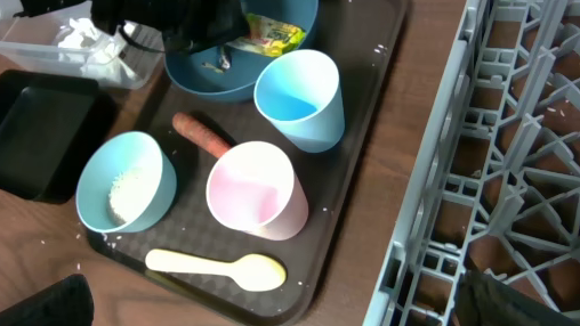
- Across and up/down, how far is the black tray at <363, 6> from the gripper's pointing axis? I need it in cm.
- Right by 11.2 cm, up by 6.6 cm.
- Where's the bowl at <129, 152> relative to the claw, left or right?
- Left.
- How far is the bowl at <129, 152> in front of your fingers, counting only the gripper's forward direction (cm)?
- 33.9 cm.
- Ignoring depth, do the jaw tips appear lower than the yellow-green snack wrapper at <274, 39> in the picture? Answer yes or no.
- Yes.
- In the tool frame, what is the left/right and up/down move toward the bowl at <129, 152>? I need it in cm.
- Left by 16.7 cm, down by 9.4 cm.
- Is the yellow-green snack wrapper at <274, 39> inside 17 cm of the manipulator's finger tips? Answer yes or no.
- No.
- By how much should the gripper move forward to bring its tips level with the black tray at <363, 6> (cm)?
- 40.8 cm.
